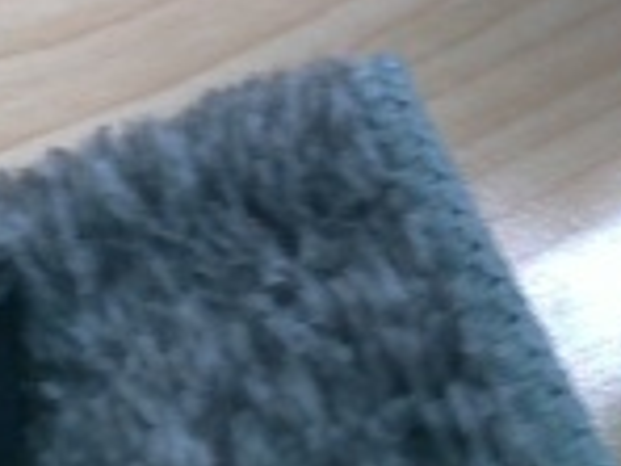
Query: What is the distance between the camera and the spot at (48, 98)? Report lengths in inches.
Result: 5.0 inches
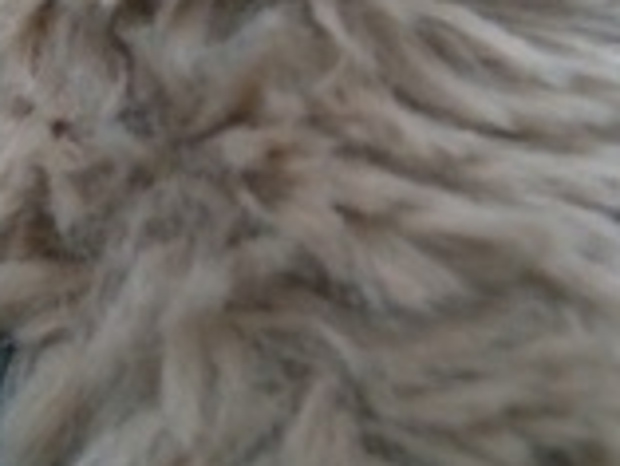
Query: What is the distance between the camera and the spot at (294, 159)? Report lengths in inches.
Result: 2.4 inches
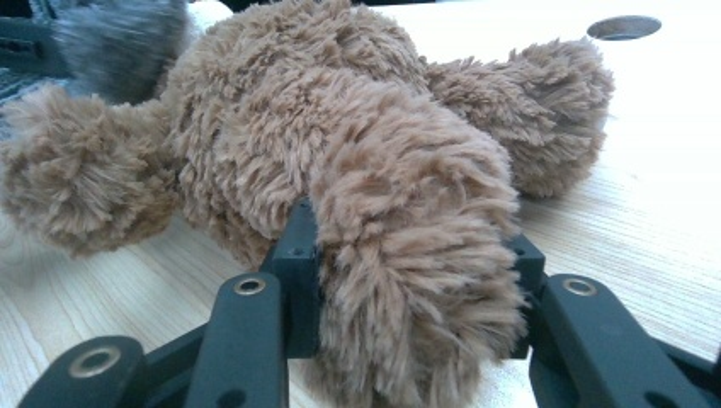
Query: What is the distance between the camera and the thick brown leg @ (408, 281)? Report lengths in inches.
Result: 2.7 inches
